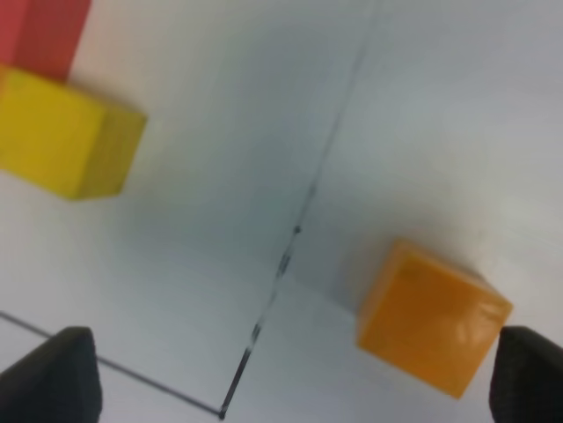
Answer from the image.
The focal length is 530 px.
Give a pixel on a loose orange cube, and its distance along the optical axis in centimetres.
(430,318), 19.7 centimetres
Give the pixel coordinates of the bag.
The camera can't see the bag from here.
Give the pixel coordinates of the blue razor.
I can't spot any blue razor.
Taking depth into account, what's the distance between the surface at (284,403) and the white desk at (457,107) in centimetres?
15.5 centimetres
